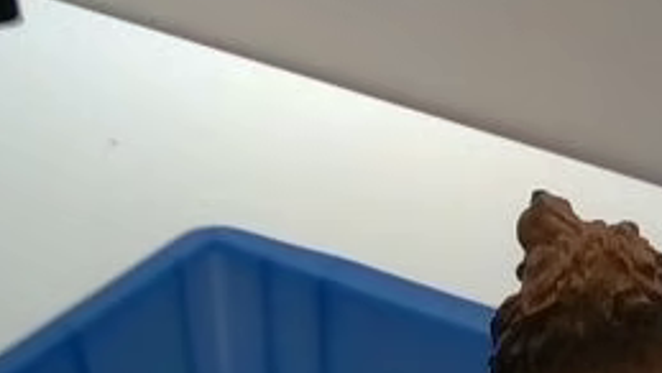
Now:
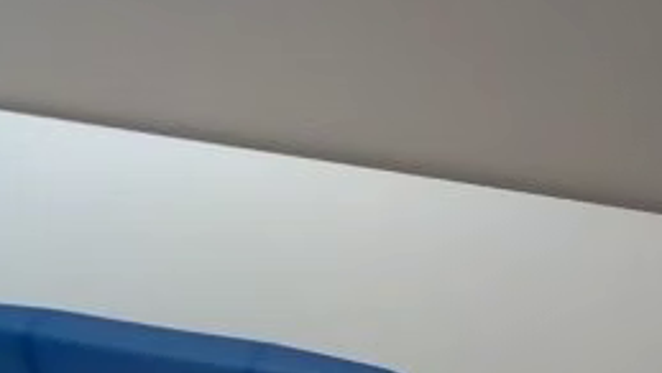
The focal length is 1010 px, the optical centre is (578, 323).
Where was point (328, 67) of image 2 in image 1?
[575, 65]
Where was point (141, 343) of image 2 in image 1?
[424, 304]
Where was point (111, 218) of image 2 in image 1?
[358, 179]
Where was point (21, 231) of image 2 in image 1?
[278, 178]
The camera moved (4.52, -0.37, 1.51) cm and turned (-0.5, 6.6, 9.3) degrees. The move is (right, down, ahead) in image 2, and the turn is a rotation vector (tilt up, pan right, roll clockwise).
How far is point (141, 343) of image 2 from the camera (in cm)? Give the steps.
Match in image 1: (424, 304)
Lens distortion: small
With the camera's turn undone = (424, 304) rotated by (0.5, -6.6, -9.3) degrees = (301, 330)
Shift in x = 301 - 141 = 160 px
Pixels from centre = 301 - 578 = -277 px
Depth = (focal length * move right - pixels from centre * move ahead) / shift = (1010 * 4.52 - (-277) * 1.51) / 160 = (4565.2 - (-418.27)) / 160 = 4983.47 / 160 = 31.1 cm
